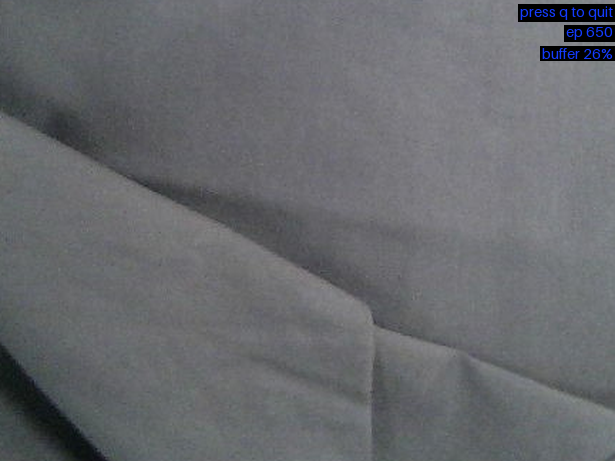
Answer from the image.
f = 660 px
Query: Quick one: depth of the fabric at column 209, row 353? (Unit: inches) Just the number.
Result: 6.2
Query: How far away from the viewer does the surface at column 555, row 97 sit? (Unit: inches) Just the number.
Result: 7.6
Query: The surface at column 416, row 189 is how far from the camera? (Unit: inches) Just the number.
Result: 7.3
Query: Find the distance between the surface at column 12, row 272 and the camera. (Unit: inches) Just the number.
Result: 5.9
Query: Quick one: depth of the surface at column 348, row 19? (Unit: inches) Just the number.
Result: 7.5
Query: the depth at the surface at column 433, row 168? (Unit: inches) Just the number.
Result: 7.4
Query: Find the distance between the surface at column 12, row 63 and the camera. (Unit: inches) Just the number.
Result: 7.0
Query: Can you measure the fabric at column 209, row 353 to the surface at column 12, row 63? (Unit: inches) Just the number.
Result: 3.8
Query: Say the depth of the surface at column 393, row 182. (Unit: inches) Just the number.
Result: 7.3
